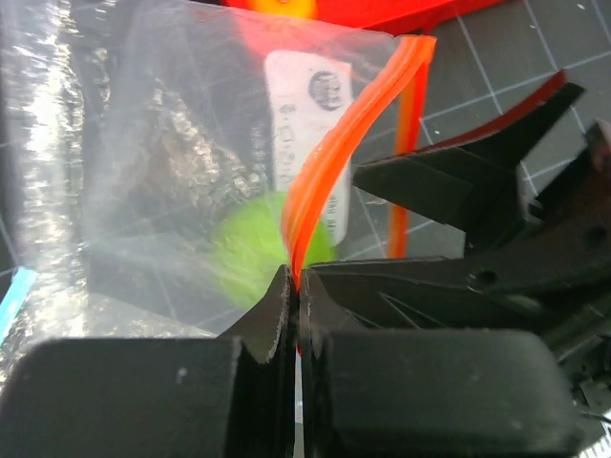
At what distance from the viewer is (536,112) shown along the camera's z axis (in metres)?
0.18

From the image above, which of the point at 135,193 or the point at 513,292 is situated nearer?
the point at 513,292

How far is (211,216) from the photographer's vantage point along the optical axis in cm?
31.5

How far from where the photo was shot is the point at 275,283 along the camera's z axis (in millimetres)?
124

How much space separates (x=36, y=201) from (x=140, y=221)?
9.3 centimetres

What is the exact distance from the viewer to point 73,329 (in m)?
0.32

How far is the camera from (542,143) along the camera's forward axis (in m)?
0.45

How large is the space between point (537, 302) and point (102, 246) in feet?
1.08

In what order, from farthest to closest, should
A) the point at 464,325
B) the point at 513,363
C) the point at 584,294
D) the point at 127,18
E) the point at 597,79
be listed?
the point at 597,79 → the point at 127,18 → the point at 464,325 → the point at 584,294 → the point at 513,363

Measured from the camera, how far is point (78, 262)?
1.073 ft

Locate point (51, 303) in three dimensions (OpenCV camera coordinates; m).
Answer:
(-0.219, 0.063, 0.318)

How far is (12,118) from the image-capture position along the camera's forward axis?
0.33 meters

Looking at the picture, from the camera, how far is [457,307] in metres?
0.13

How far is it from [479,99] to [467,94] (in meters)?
0.02

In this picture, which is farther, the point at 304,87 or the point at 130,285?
the point at 130,285

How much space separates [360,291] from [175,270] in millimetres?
214

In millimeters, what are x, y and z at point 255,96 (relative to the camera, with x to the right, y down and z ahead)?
(-42, -111, 310)

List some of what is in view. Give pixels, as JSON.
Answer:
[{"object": "zipper", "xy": [334, 162]}]
